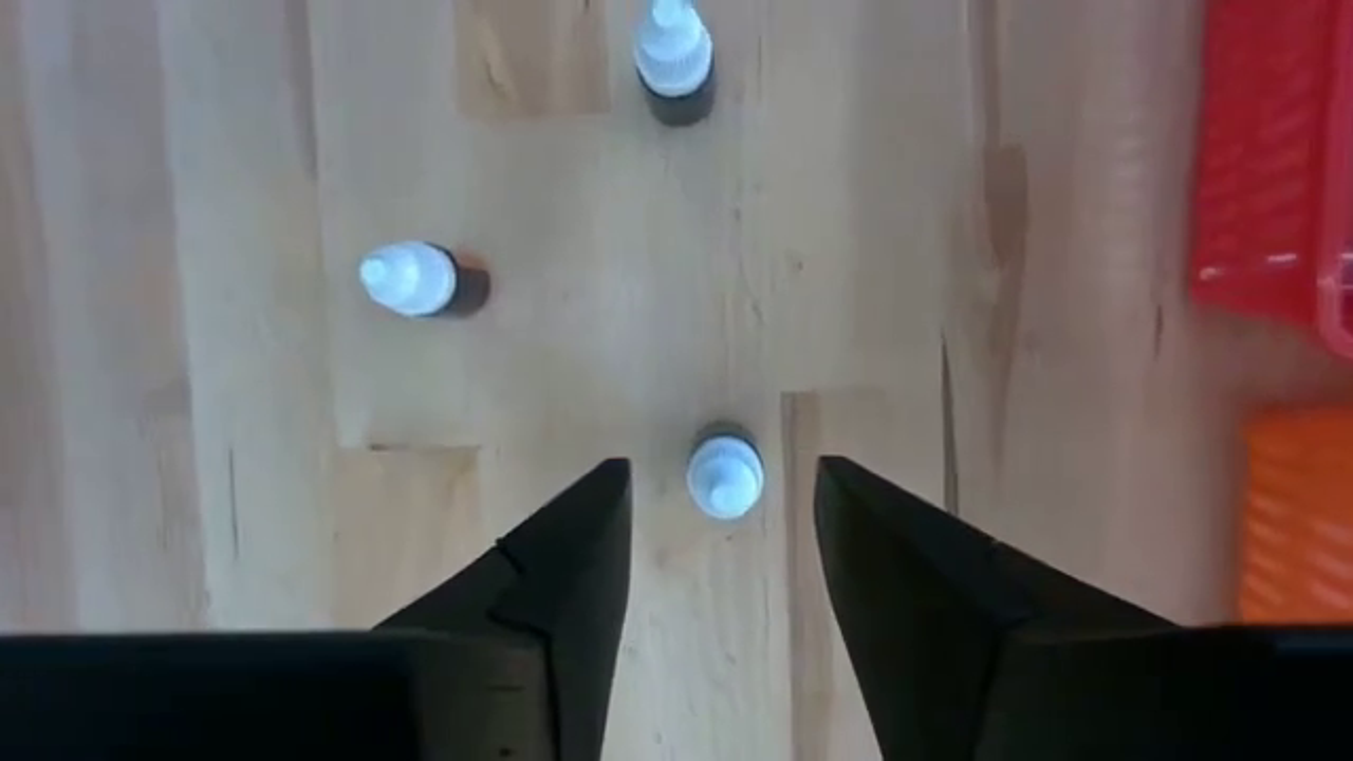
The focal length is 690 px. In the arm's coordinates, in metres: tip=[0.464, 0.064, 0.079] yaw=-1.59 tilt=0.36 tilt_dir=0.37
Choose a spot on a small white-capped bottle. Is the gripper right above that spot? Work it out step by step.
Small white-capped bottle: pixel (726, 474)
Going straight down, the gripper lands at: (751, 456)
Offset right in the image ≈ -0.005 m
Offset up in the image ≈ -0.003 m
Image right, in the arm's axes = (cos(yaw), sin(yaw)) = (cos(-1.59), sin(-1.59)) = (-0.019, -1.000)
Image up, in the arm's axes = (-sin(yaw), cos(yaw)) = (1.000, -0.019)
Move = offset right × image right + offset up × image up = -0.005 × (-0.019, -1.000) + (-0.003) × (1.000, -0.019) = (-0.003, 0.005) m
Target = tip + move = (0.464, 0.064) + (-0.003, 0.005) = (0.461, 0.069) m
Distance to move = √((-0.003)² + 0.005²) = 0.006 m
Lined up (within 0.02 m)? 0.006 < 0.02, so yes
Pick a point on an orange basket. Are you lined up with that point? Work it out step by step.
Orange basket: pixel (1299, 478)
Going straight down, the gripper lands at: (751, 456)
Offset right in the image ≈ 0.125 m
Offset up in the image ≈ -0.006 m
Image right, in the arm's axes = (cos(yaw), sin(yaw)) = (cos(-1.59), sin(-1.59)) = (-0.019, -1.000)
Image up, in the arm's axes = (-sin(yaw), cos(yaw)) = (1.000, -0.019)
Move = offset right × image right + offset up × image up = 0.125 × (-0.019, -1.000) + (-0.006) × (1.000, -0.019) = (-0.008, -0.125) m
Target = tip + move = (0.464, 0.064) + (-0.008, -0.125) = (0.456, -0.061) m
Distance to move = √((-0.008)² + (-0.125)²) = 0.125 m
Lined up (within 0.02 m)? 0.125 ≥ 0.02, so no
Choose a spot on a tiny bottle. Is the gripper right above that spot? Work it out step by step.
Tiny bottle: pixel (673, 45)
Going straight down, the gripper lands at: (751, 456)
Offset right in the image ≈ -0.017 m
Offset up in the image ≈ 0.090 m
Image right, in the arm's axes = (cos(yaw), sin(yaw)) = (cos(-1.59), sin(-1.59)) = (-0.019, -1.000)
Image up, in the arm's axes = (-sin(yaw), cos(yaw)) = (1.000, -0.019)
Move = offset right × image right + offset up × image up = -0.017 × (-0.019, -1.000) + 0.090 × (1.000, -0.019) = (0.090, 0.015) m
Target = tip + move = (0.464, 0.064) + (0.090, 0.015) = (0.554, 0.079) m
Distance to move = √(0.090² + 0.015²) = 0.091 m
Lined up (within 0.02 m)? 0.091 ≥ 0.02, so no
